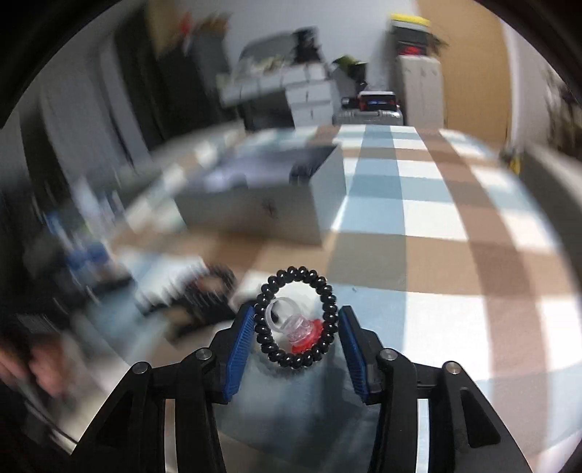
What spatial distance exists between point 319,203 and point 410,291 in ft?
0.317

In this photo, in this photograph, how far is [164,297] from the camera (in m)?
0.192

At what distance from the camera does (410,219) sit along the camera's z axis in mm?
201

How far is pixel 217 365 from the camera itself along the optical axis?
0.070 meters

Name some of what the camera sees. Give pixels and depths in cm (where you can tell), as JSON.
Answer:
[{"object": "grey box", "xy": [254, 204], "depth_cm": 19.3}, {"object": "black bead bracelet", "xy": [295, 322]}]

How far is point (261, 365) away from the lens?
130 mm

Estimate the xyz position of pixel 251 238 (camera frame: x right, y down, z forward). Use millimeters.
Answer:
(-48, -15, 230)

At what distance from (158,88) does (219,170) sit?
2.519 m

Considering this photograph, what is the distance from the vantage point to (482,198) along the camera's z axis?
20.2 cm

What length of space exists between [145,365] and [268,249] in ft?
0.522

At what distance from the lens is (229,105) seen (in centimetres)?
170.8

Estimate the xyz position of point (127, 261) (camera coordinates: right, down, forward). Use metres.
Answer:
(-0.247, 0.012, 0.260)

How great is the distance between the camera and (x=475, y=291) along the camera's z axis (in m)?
0.128

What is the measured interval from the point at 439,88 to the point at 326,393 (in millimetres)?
1740

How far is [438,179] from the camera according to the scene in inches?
9.74

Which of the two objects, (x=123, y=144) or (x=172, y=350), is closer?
(x=172, y=350)

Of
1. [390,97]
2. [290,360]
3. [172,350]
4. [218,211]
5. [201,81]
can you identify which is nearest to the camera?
[290,360]

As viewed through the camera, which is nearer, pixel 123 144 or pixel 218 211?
pixel 218 211
